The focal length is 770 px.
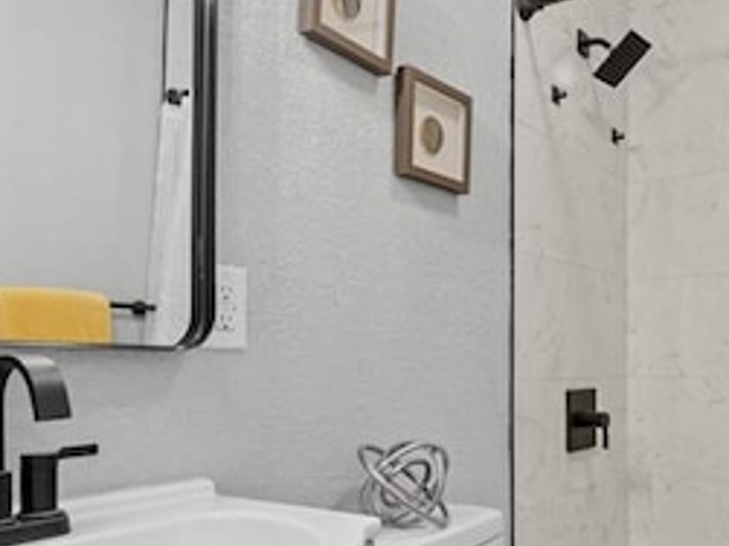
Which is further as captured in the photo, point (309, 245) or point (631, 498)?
point (631, 498)

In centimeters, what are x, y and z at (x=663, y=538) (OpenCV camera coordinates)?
(92, 82, 217)

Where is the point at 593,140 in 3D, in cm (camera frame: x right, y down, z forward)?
(69, -39, 225)

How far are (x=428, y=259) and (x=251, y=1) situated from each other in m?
0.57

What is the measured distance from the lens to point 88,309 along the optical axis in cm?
109

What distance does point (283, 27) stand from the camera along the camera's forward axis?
1.37 metres

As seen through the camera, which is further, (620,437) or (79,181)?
(620,437)

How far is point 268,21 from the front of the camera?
1.35 m

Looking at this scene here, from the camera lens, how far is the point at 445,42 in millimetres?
1734

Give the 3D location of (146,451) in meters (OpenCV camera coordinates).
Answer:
(-0.28, 0.25, 1.11)

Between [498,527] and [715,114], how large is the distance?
160cm

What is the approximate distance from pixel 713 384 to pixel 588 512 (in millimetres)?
542

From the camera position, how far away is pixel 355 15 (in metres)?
1.47

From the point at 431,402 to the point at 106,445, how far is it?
0.69m

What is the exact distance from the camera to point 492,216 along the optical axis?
1.82m

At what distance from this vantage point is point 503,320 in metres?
1.81

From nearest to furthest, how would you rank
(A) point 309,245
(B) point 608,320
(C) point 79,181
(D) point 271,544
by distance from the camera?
1. (D) point 271,544
2. (C) point 79,181
3. (A) point 309,245
4. (B) point 608,320

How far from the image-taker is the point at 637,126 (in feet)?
7.93

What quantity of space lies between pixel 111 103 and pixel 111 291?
0.26 m

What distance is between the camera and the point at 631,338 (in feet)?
7.69

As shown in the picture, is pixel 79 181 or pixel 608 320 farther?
pixel 608 320

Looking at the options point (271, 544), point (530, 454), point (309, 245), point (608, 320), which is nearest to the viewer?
point (271, 544)

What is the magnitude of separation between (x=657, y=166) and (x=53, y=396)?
1990 mm
